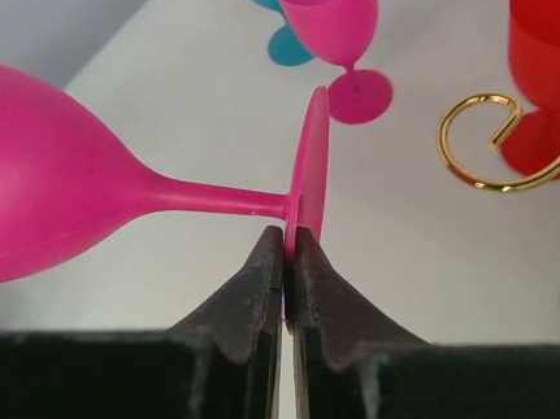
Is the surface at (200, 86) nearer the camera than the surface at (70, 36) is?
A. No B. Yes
B
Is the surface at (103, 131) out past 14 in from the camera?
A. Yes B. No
B
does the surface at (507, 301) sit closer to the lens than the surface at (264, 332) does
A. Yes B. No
B
